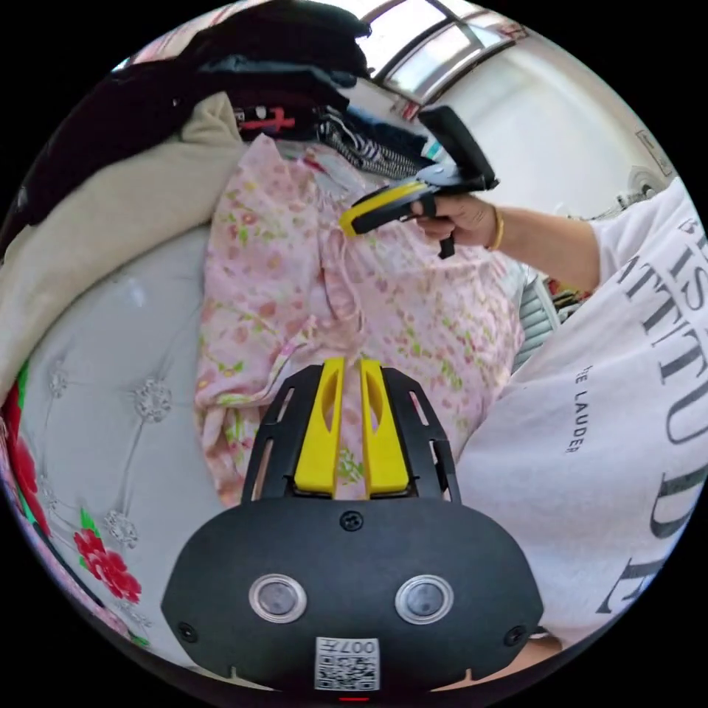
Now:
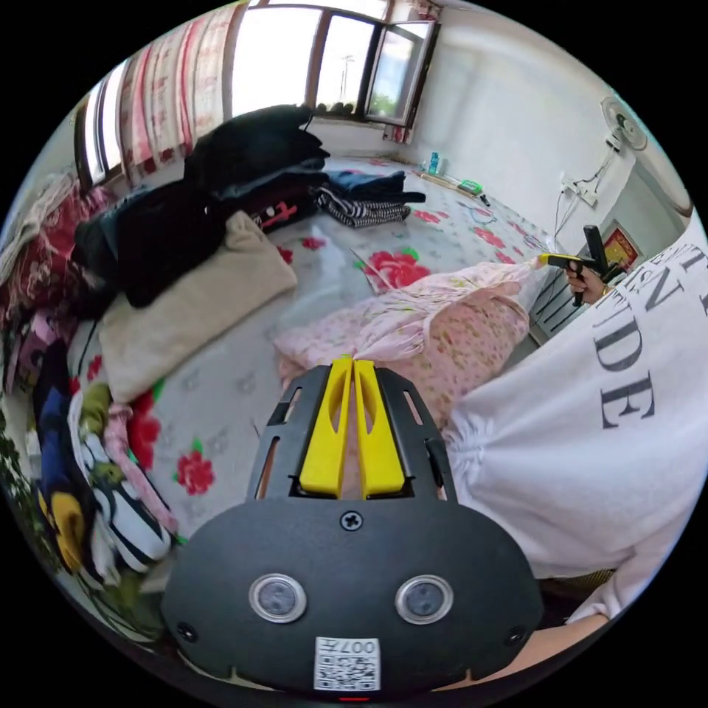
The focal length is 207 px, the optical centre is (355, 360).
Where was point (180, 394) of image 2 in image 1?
out of view
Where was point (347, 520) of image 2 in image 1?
on the gripper
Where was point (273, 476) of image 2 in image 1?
on the gripper
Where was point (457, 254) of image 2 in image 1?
hidden
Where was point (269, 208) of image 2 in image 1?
[260, 108]
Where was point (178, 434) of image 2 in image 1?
out of view
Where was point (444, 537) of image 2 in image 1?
on the gripper
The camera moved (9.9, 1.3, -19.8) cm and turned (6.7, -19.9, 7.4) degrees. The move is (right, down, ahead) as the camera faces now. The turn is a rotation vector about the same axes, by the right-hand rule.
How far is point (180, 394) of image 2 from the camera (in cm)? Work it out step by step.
Match in image 1: out of view, so can't triangulate
Estimated depth ≈ 31.5 cm
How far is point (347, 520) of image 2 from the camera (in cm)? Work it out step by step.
Match in image 1: it moves with the camera, so can't triangulate
Estimated depth ≈ 4.8 cm
